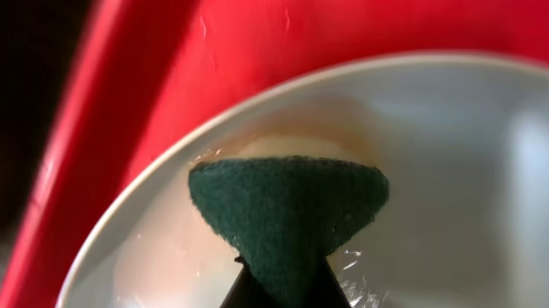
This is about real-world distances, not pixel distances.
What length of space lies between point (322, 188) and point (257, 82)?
0.033 metres

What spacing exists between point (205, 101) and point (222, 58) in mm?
12

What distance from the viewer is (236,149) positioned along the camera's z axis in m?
0.082

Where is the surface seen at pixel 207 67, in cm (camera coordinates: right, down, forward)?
(-1.7, -2.2, 8.3)

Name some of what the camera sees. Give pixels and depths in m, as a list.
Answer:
- green-faced sponge (288, 208): 0.069 m
- mint plate (469, 188): 0.092 m

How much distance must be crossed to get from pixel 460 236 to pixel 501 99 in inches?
1.67

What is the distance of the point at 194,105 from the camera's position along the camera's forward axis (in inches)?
3.38

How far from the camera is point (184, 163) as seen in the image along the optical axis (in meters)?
0.086

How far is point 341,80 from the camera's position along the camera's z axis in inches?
3.17

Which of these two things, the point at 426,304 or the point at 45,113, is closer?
the point at 45,113

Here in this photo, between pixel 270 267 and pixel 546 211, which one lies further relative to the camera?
pixel 546 211

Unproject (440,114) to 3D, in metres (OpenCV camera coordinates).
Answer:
(0.044, -0.010, 0.084)

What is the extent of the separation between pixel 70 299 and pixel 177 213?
0.139 feet

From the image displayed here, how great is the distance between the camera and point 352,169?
0.073 metres

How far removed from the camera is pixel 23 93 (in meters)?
0.083

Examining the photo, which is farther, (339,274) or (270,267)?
(339,274)

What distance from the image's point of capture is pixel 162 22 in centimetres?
7.8

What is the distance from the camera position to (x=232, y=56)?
0.082 meters
